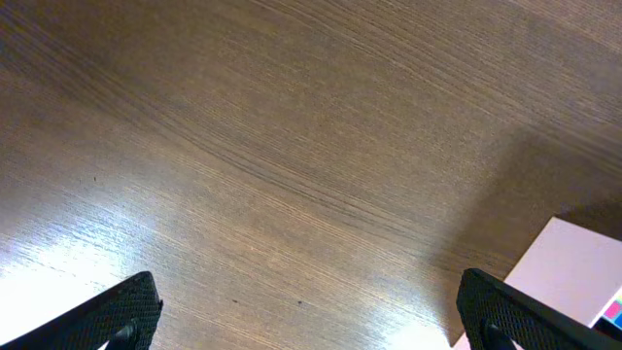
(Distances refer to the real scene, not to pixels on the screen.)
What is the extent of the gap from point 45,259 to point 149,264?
0.124 m

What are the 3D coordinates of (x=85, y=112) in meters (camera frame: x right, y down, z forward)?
(-0.247, -0.069, 0.339)

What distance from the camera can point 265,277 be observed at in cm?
35.7

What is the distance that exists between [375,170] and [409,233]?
79 mm

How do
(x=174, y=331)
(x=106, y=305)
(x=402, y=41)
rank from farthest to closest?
(x=174, y=331), (x=402, y=41), (x=106, y=305)

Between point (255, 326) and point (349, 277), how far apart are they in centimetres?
12.5

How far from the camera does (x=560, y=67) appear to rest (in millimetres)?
315

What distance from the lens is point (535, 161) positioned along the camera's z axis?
1.077 feet

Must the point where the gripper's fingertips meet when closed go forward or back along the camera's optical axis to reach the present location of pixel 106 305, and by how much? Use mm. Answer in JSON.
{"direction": "back", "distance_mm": 23}

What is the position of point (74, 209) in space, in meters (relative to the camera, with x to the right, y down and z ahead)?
(-0.270, 0.037, 0.354)

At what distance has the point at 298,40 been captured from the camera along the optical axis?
0.321 meters

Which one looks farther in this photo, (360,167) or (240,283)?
(240,283)

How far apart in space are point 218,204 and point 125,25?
21.0cm

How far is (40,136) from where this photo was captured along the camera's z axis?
0.344 m

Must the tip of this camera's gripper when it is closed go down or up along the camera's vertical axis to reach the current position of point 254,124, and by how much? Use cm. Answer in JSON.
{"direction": "up", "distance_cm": 8.8}

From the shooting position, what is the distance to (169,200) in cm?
34.8

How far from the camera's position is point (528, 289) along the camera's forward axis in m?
0.312

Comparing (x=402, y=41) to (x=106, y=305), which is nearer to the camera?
(x=106, y=305)

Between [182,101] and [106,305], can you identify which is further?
[182,101]

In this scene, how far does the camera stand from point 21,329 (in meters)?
0.376

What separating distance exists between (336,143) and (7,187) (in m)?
0.374

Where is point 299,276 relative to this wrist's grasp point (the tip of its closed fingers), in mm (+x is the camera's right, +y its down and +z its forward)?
(-14, 79, 260)

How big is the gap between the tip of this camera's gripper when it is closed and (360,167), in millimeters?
250

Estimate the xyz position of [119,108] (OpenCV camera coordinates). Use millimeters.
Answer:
(-208, -73, 337)

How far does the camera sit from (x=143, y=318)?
0.087 m

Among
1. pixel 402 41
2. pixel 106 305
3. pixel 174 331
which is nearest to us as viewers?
pixel 106 305

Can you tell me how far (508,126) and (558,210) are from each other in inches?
4.20
